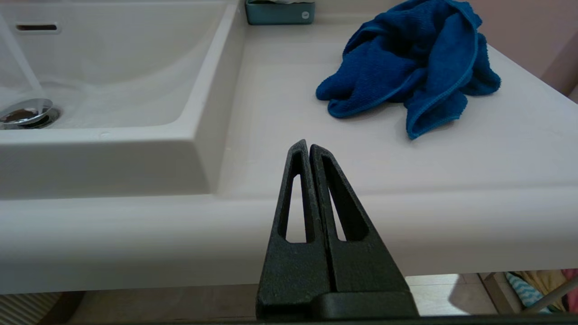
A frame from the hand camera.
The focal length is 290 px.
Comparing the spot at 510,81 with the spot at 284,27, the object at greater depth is the spot at 284,27.
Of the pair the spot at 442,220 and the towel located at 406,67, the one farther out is the towel located at 406,67.
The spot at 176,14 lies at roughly seventeen inches from the camera.
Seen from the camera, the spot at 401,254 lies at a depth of eight inches.
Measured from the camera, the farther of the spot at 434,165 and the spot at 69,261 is the spot at 434,165.
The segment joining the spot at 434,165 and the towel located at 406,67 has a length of five inches.
